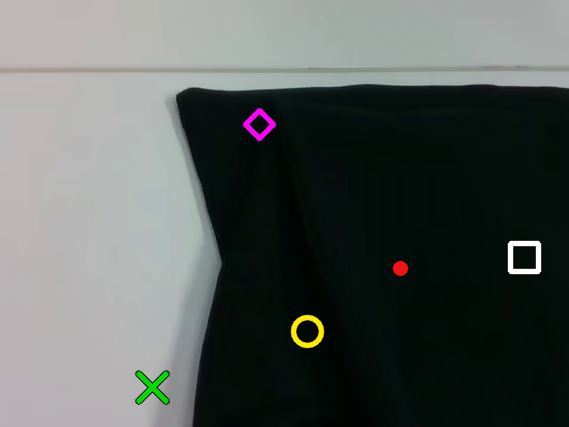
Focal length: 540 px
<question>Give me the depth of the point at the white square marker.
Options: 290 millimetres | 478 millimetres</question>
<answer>290 millimetres</answer>
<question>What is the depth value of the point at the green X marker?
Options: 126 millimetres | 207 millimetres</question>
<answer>207 millimetres</answer>
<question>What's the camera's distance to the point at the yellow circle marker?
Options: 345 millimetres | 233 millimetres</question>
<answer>233 millimetres</answer>
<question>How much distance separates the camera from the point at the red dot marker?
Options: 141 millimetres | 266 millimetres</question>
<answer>266 millimetres</answer>
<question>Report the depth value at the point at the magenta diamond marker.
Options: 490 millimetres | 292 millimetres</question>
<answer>292 millimetres</answer>
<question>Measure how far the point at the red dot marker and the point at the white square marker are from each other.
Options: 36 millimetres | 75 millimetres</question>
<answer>75 millimetres</answer>
